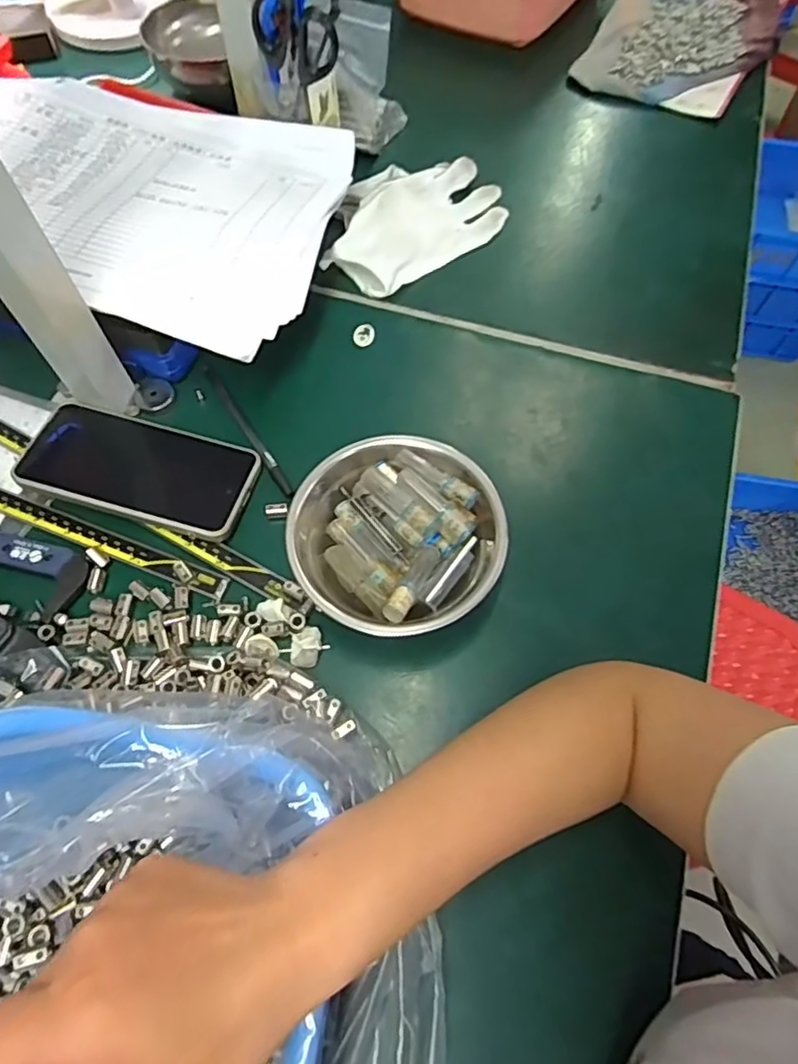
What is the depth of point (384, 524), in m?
0.36
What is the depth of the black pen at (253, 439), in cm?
44.3
